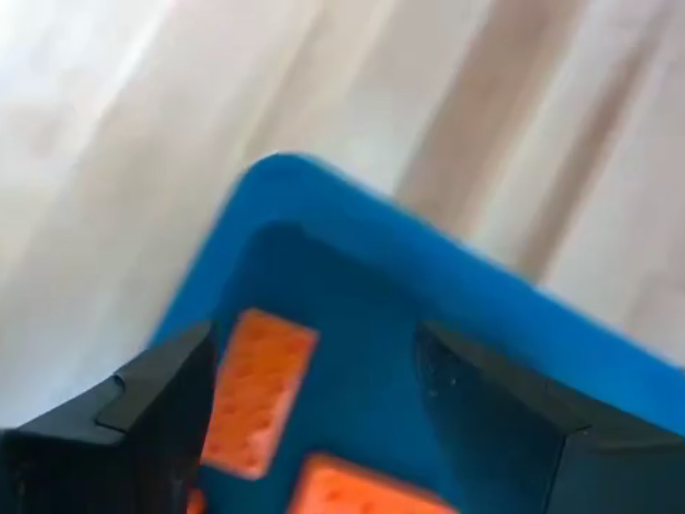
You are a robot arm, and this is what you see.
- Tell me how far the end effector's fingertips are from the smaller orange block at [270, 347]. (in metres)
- 0.084 m
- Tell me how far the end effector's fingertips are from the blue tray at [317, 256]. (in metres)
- 0.108 m
